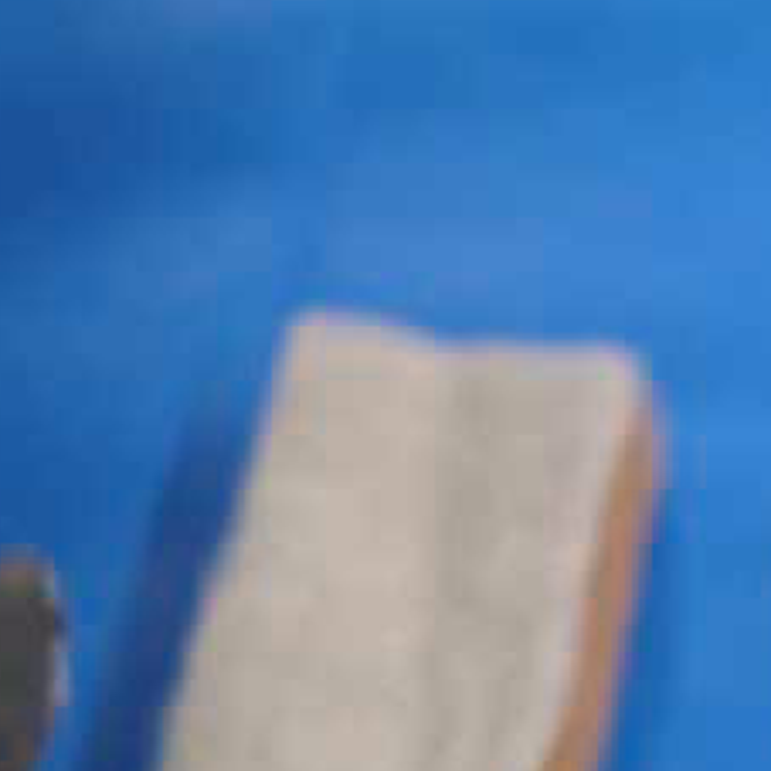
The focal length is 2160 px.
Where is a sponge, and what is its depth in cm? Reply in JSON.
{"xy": [385, 691], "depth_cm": 27.9}
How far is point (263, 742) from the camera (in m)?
0.278
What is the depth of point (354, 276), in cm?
36.6
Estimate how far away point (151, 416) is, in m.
0.356
